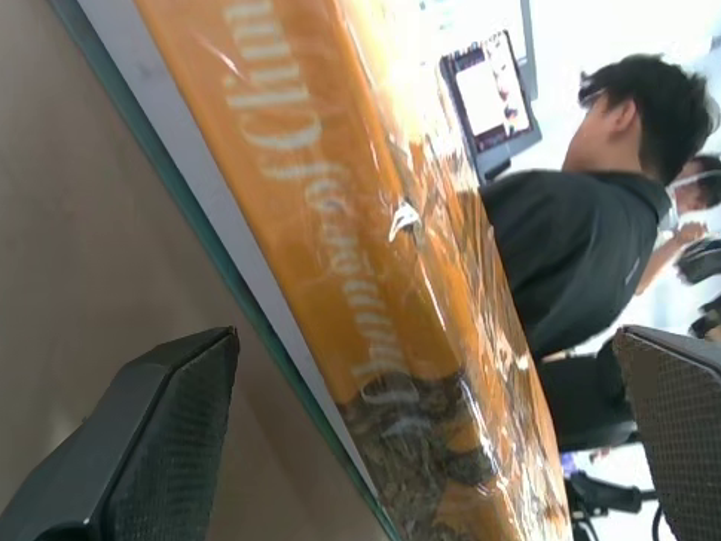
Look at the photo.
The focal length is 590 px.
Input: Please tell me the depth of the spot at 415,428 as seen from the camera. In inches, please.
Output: About 3.4in
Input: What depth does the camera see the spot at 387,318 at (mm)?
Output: About 79mm
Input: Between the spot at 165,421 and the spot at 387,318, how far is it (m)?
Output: About 0.031m
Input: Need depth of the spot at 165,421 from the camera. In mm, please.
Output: About 71mm
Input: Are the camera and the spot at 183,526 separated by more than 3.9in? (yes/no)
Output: No
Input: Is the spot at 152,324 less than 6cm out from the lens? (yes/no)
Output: No
